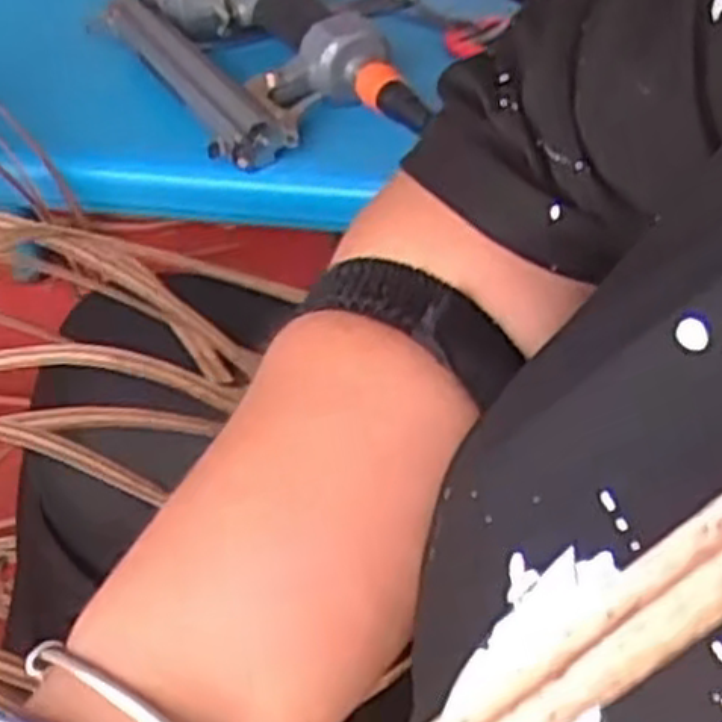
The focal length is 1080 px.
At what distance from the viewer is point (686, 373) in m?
0.204

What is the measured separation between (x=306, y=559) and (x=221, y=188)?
438mm

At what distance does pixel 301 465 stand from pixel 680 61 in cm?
13.1

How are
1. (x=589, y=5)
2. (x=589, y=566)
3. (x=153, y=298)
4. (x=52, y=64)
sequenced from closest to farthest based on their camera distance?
(x=589, y=566) → (x=589, y=5) → (x=153, y=298) → (x=52, y=64)

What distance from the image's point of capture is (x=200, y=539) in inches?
10.09

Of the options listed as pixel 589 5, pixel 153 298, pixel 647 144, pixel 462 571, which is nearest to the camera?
pixel 462 571

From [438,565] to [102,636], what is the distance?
79 millimetres

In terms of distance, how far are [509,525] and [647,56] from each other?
0.122 metres

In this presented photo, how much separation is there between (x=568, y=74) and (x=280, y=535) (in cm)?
14.7

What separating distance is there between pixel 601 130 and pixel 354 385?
9.0 cm

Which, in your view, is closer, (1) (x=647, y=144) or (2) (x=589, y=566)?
(2) (x=589, y=566)

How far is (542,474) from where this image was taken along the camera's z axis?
0.225 meters

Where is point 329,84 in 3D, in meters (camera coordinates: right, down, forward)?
(-0.021, -0.175, 0.690)

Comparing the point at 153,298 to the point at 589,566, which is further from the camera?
the point at 153,298

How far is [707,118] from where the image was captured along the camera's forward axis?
25.7 centimetres

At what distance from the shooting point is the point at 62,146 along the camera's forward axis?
1.236m

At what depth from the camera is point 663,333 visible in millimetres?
206

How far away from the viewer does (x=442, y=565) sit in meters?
0.245

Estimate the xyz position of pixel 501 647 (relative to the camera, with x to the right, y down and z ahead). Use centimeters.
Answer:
(2.8, 5.7, 21.7)

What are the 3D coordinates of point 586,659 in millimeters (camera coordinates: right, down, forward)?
(29, 39, 141)

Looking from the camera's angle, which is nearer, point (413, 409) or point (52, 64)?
point (413, 409)

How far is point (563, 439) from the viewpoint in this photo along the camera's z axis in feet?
0.732

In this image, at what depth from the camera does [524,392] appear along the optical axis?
0.905ft
